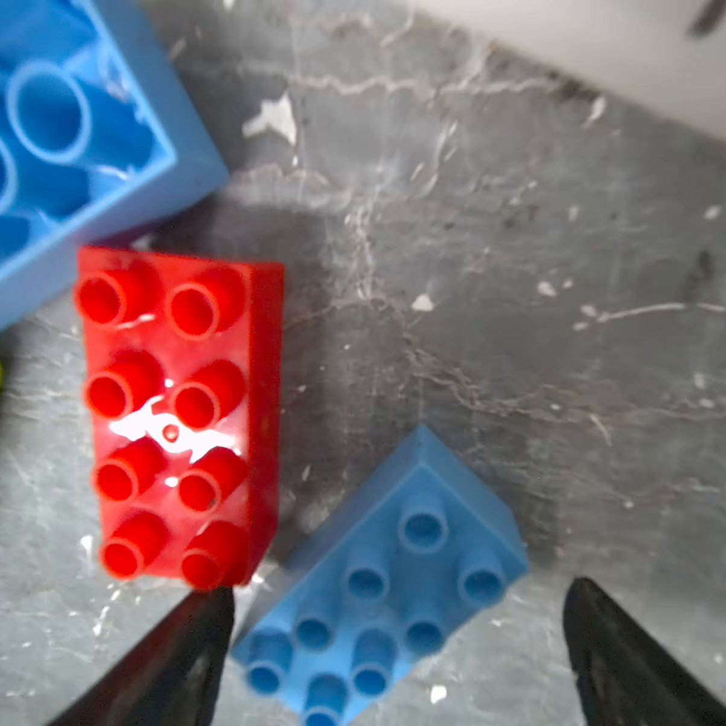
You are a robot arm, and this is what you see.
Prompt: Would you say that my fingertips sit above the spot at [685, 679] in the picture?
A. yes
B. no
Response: A

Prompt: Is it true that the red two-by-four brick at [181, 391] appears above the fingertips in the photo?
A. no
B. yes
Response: B

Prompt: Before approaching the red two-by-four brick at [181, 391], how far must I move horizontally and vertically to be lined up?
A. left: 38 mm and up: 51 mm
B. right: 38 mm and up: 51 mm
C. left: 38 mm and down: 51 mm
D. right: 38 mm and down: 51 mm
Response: A

